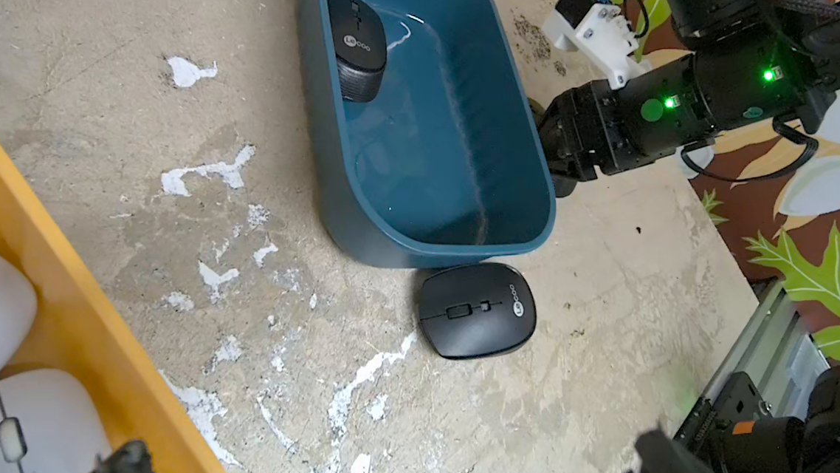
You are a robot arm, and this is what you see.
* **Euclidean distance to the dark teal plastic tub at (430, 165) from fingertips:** 31 centimeters.
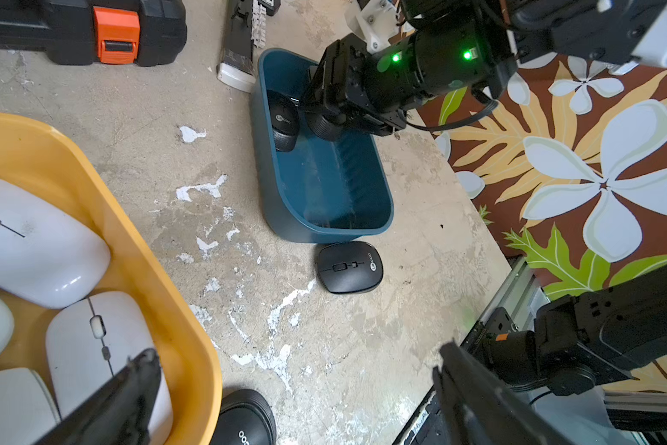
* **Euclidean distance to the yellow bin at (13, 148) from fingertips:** 25 centimeters.
